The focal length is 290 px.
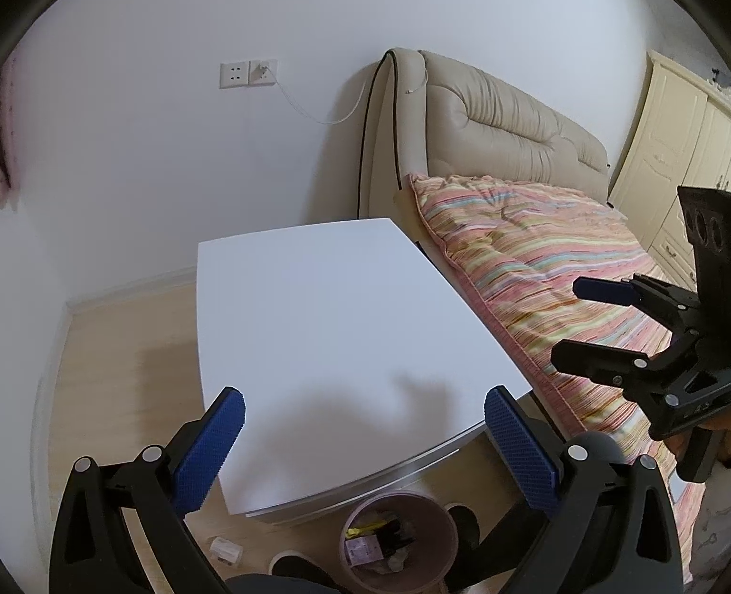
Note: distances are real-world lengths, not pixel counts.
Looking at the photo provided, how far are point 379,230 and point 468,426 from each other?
35.7 centimetres

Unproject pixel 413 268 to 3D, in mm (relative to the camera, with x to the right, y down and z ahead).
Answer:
(73, -43, 436)

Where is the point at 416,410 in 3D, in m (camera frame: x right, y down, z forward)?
(0.050, 0.110, 0.267)

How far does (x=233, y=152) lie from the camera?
78.2 centimetres

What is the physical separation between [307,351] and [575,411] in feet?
1.555

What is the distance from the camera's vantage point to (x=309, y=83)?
72.7 cm

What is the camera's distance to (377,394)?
0.274 meters

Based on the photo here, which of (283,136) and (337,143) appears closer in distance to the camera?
(283,136)

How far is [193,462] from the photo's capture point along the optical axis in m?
0.065

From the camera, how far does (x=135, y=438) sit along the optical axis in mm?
545

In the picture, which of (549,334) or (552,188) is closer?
(549,334)

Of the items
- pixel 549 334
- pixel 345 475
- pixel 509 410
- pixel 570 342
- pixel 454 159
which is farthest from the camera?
pixel 454 159

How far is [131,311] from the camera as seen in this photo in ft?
2.796

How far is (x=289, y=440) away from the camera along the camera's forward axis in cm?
22.6

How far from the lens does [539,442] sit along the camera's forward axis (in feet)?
0.220

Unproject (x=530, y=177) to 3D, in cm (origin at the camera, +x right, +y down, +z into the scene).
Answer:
(61.2, -45.2, 90.0)

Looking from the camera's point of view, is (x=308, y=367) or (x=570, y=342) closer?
(x=570, y=342)

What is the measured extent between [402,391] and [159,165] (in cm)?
94.9

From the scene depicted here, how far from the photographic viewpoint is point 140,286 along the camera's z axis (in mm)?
893

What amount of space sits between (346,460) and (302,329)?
0.152m

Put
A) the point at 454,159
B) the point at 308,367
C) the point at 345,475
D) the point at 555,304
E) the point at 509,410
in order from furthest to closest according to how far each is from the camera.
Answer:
the point at 454,159 → the point at 555,304 → the point at 308,367 → the point at 345,475 → the point at 509,410

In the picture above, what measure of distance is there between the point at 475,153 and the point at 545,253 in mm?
395

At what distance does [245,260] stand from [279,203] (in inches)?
26.23
